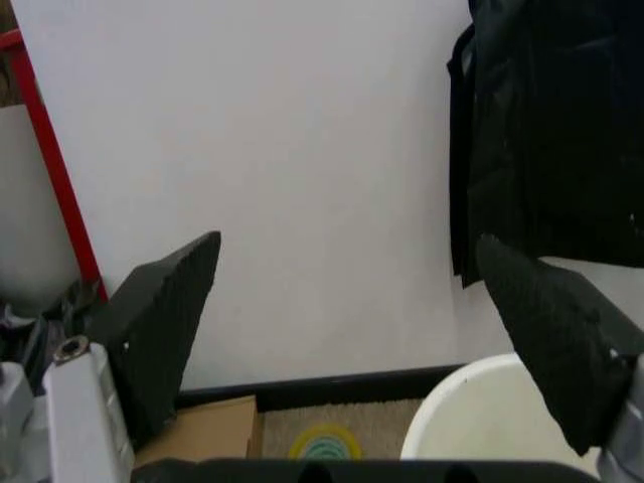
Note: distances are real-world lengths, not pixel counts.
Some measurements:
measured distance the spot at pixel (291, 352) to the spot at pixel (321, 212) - 22.3 centimeters
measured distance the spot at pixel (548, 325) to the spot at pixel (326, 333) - 54.4 centimeters
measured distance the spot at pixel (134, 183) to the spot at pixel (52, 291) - 53.0 centimeters
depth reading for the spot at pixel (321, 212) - 54.5 centimeters
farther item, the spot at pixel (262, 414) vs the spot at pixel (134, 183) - the spot at pixel (262, 414)
